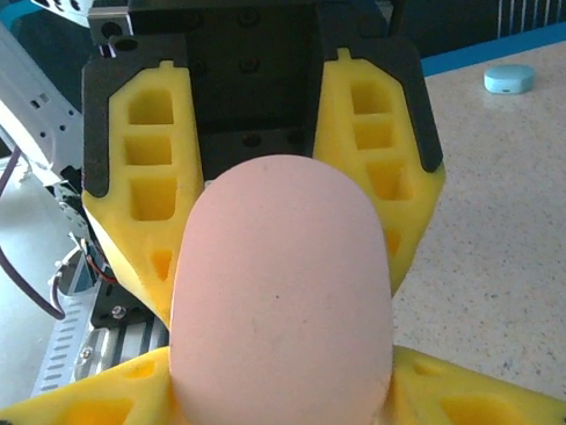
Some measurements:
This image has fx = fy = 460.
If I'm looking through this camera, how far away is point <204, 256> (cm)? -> 8.4 cm
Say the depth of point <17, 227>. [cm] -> 66.4 cm
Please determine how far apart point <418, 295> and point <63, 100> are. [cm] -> 37.0 cm
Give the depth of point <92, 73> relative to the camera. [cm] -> 11.1 cm
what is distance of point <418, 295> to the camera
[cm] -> 41.6 cm
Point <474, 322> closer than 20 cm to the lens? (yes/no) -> no
